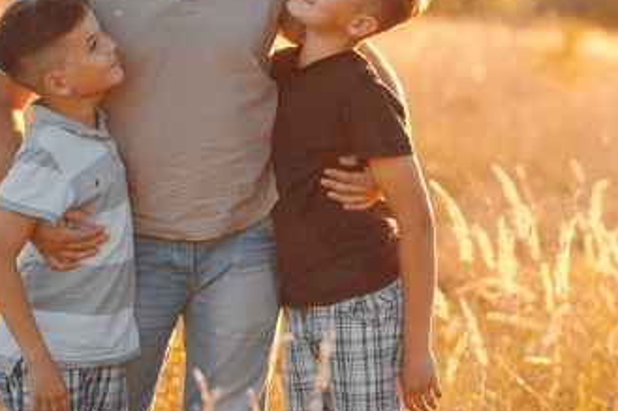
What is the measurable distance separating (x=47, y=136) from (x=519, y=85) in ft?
31.3

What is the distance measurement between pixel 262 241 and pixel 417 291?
0.47 m

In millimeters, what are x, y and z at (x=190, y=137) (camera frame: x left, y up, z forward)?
(298, 172, 2669)

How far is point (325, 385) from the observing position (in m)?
2.59

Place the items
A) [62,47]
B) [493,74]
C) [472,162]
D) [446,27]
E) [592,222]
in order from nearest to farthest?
[62,47], [592,222], [472,162], [493,74], [446,27]

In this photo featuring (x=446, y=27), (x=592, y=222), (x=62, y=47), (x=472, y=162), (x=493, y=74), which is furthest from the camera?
(x=446, y=27)

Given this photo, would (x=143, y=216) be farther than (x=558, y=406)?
No

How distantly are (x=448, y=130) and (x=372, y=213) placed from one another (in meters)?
6.39

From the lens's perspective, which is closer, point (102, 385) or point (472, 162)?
point (102, 385)

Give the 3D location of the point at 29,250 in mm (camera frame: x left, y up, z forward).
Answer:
(667, -105, 2578)

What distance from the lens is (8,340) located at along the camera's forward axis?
2553mm

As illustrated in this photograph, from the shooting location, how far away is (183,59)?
104 inches

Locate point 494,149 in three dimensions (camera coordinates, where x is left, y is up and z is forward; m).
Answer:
(-1.58, 0.48, 8.78)

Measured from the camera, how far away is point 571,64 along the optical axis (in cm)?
1277

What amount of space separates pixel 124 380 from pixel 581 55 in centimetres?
1312

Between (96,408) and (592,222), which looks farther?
(592,222)

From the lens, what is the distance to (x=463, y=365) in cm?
398

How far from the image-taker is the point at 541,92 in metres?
11.2

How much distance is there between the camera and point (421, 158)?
26.7 ft

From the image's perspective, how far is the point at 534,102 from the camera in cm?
1061

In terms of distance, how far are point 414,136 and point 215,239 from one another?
6.06 meters

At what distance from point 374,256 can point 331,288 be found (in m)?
0.13

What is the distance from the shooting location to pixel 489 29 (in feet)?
48.7
